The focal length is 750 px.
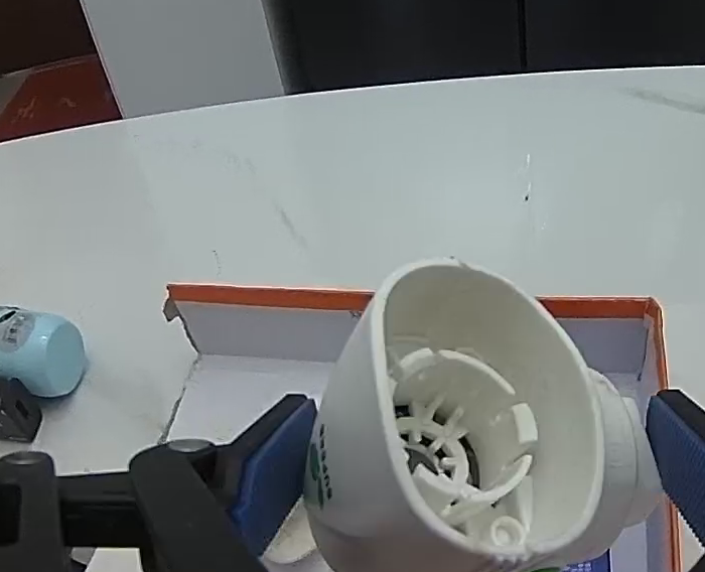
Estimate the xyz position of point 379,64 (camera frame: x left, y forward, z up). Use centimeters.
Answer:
(-4.4, 136.6, 41.0)

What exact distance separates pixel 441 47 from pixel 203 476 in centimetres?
131.8

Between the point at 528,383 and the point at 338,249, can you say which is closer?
the point at 528,383

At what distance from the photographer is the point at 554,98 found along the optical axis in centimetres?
49.8

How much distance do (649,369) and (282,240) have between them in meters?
0.231

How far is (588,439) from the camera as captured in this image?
0.113 meters

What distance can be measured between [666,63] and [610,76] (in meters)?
0.929

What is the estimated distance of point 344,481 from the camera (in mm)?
110

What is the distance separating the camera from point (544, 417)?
12.2cm

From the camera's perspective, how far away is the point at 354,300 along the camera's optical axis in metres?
0.338

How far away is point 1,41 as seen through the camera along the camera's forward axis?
2330mm

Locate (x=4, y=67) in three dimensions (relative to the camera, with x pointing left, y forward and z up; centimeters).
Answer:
(126.6, 240.4, 73.5)

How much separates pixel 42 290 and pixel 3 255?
0.215 ft

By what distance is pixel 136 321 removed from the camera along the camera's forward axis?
1.383 ft

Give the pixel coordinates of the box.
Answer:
(661, 377)

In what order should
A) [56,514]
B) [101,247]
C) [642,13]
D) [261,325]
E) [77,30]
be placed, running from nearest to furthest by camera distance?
[56,514] < [261,325] < [101,247] < [642,13] < [77,30]

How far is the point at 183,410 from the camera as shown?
36.6cm

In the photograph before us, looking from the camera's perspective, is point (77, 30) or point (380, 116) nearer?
point (380, 116)
